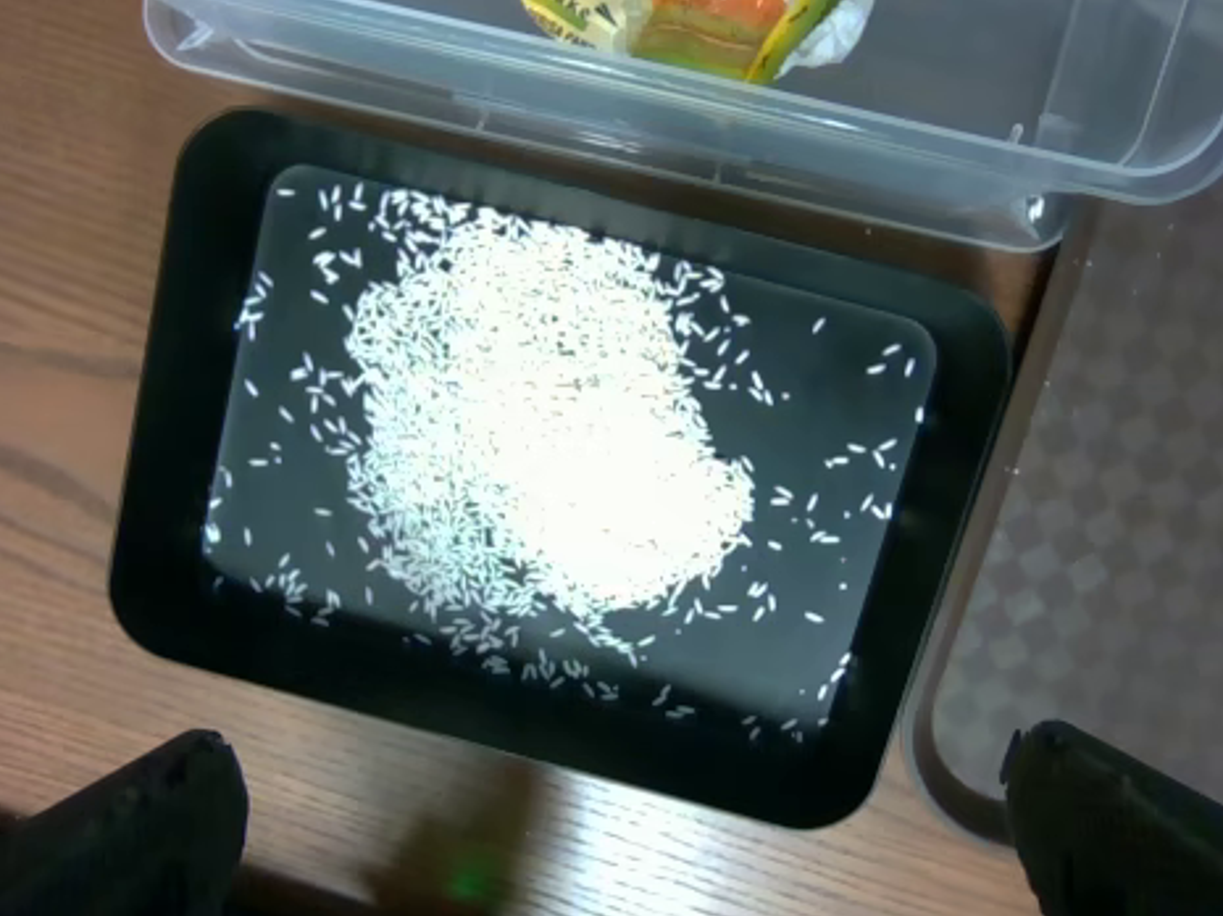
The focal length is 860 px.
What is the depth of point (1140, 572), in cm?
30.7
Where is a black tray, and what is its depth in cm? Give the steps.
Pixel: (782, 775)
Edges: (145, 364), (944, 575)
Apparent size = sqrt((944 - 145)**2 + (575 - 364)**2) = 826 px
Physical size ~ 28.3 cm
Distance = focal length * physical size / apparent size = 860 * 28.3 / 826 = 29.5 cm
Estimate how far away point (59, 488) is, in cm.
33.1
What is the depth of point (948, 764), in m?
0.321
